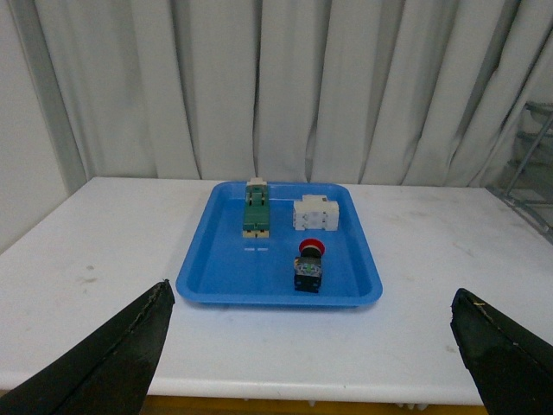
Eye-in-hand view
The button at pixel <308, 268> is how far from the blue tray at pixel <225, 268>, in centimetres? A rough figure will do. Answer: 13 centimetres.
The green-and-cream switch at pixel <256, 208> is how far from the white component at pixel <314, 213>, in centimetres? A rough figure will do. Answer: 10 centimetres.
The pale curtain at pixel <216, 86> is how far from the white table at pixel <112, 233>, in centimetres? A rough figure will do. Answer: 32 centimetres.
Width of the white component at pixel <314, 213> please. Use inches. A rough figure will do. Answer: 3 inches.
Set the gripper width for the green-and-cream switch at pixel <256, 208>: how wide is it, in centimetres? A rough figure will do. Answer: 4 centimetres.
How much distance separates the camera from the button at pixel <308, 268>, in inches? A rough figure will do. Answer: 18 inches.
